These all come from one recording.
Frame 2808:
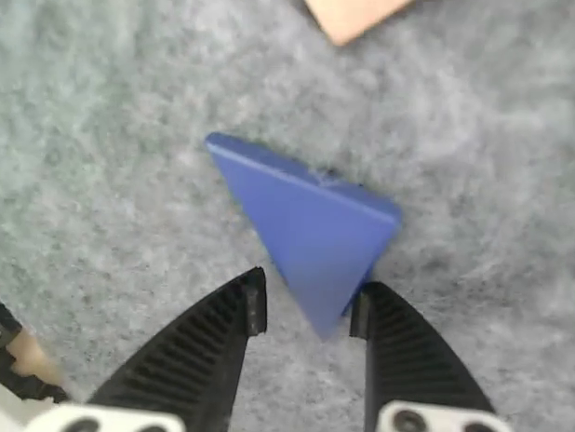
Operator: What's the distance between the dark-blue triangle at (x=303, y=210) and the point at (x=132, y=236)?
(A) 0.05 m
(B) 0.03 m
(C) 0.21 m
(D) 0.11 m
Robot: A
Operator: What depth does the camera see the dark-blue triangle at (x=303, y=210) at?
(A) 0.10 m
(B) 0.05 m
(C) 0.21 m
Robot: A
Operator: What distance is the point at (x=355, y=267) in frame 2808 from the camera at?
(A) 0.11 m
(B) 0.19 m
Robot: A
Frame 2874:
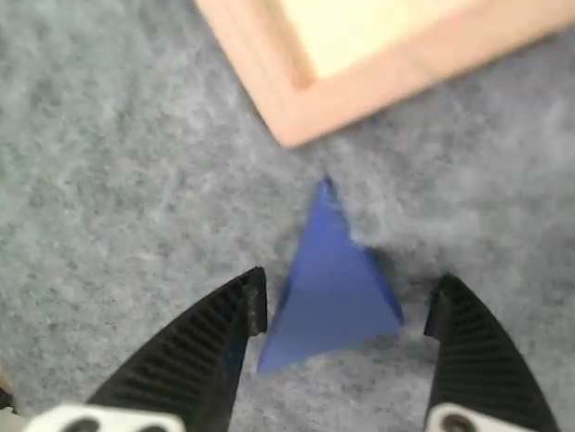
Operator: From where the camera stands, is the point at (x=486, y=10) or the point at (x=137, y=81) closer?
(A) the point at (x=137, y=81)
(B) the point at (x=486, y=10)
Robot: B
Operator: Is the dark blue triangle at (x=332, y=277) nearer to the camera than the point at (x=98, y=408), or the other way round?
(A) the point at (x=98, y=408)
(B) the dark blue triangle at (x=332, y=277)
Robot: A
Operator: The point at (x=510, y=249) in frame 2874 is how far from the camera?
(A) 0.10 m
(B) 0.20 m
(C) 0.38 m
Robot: A
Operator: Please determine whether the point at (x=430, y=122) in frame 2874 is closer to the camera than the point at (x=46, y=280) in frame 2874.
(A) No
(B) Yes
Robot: B
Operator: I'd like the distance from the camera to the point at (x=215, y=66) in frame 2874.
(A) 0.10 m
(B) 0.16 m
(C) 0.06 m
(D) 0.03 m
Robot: A
